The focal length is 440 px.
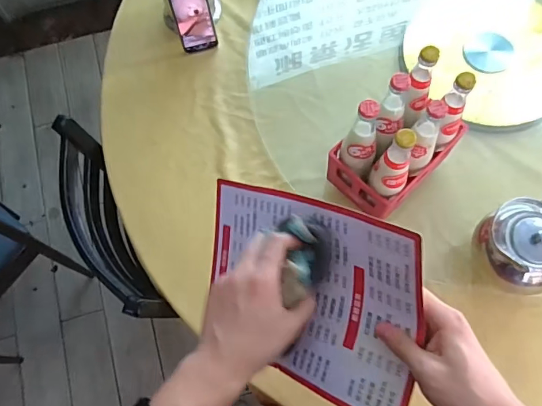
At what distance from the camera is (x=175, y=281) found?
0.792 meters

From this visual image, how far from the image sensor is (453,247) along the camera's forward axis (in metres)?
0.808

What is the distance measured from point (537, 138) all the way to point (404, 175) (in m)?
0.362

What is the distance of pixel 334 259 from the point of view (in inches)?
17.68

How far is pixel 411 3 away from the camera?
7.817ft

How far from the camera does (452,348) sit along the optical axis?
0.360 meters

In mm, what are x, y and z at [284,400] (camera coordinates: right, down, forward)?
(21, 314, 691)

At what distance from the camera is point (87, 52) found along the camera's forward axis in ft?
6.199

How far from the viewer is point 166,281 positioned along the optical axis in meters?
0.789

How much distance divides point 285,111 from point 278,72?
1.899m

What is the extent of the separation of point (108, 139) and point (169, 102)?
14.1 centimetres

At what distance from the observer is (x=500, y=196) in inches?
32.67

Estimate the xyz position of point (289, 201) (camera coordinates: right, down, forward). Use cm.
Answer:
(2.0, -0.1, 48.2)

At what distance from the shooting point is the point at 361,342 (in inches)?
16.93

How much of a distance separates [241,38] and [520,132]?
59.4 cm

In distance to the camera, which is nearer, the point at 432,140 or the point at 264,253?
the point at 264,253

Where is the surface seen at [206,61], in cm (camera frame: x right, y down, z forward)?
(-13.5, -29.6, 94.5)

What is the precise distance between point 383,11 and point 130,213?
7.004 ft

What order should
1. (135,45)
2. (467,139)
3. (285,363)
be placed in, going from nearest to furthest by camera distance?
(285,363) → (467,139) → (135,45)

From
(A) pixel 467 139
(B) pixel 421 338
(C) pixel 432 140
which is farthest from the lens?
(A) pixel 467 139

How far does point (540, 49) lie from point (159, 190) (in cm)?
81.0

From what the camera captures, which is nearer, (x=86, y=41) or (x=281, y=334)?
(x=281, y=334)

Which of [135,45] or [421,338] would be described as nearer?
[421,338]
